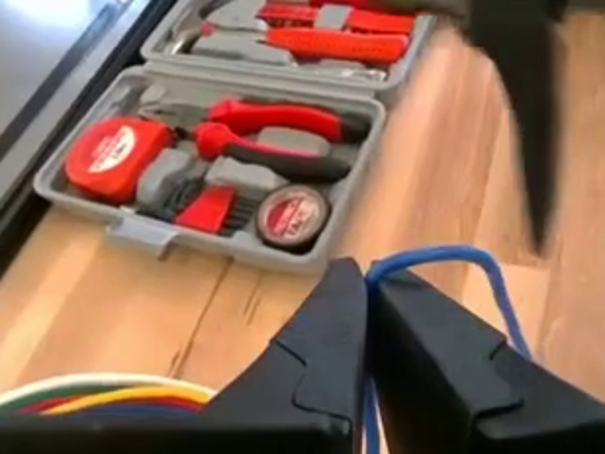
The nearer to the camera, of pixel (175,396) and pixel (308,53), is pixel (175,396).
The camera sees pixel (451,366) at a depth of 68mm.
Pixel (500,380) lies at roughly 65mm from the camera.
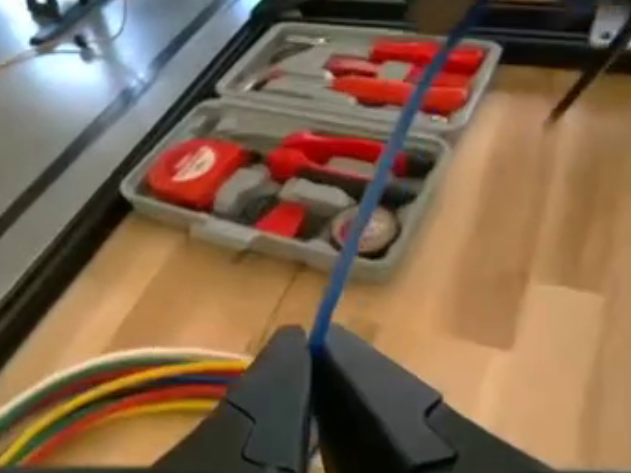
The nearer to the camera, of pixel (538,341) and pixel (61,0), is pixel (538,341).
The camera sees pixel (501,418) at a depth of 294mm.
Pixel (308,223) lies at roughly 382mm from the camera.
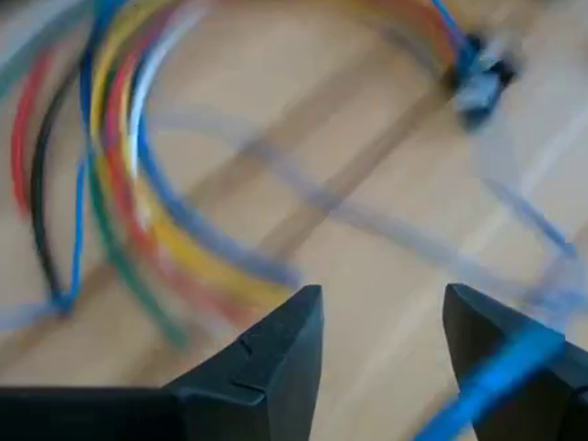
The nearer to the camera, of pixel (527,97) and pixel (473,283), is pixel (473,283).
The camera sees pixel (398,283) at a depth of 225mm.
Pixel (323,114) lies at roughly 251mm from the camera.
